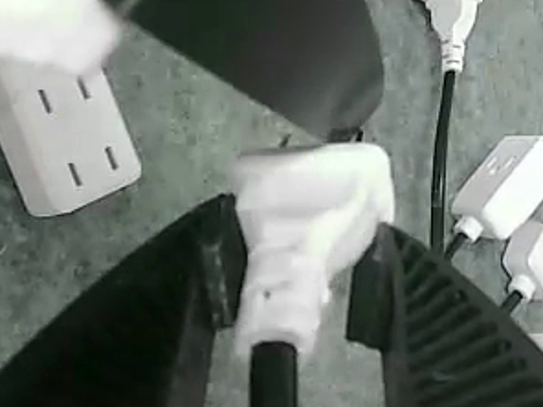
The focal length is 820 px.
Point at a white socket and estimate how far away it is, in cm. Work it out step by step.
Position in the image: (63, 134)
Edges: (1, 145), (115, 101)
Size in pixels = sqrt((115 - 1)**2 + (145 - 101)**2) = 122 px
True size ~ 3.4 cm
Depth = focal length * true size / size in pixels = 820 * 3.4 / 122 = 22.9 cm
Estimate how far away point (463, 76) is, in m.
0.388
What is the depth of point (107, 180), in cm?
25.1
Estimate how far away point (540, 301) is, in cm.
39.7
